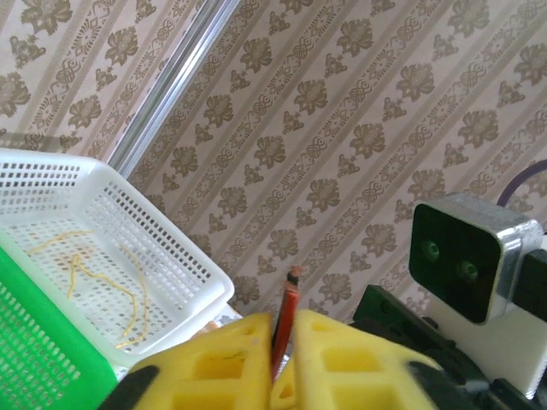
Find the distance between the surface at (200, 254) and the camera. Reply in plain English.

Roughly 55.0 cm from the viewpoint.

Depth of the surface at (239, 218) from the viewer? Reply in plain English.

It's about 71.5 cm away.

Need to know the nearer one: the surface at (343, 351) or the surface at (54, 111). Reply in plain English.

The surface at (343, 351) is the nearer one.

